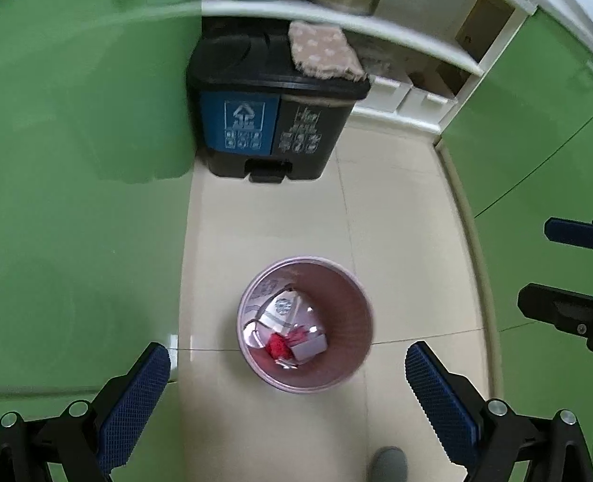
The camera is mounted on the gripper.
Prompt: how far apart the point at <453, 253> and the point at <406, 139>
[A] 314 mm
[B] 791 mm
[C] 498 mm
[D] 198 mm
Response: [C] 498 mm

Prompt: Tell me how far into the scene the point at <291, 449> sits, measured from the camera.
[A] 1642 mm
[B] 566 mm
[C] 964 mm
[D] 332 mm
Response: [B] 566 mm

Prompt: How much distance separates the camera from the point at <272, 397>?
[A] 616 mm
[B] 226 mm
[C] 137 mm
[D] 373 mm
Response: [A] 616 mm

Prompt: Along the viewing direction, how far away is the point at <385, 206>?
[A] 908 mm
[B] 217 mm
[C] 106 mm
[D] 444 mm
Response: [A] 908 mm

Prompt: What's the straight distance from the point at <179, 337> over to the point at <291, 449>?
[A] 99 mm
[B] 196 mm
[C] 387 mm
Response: [C] 387 mm

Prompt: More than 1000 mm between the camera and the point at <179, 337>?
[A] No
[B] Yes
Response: [A] No

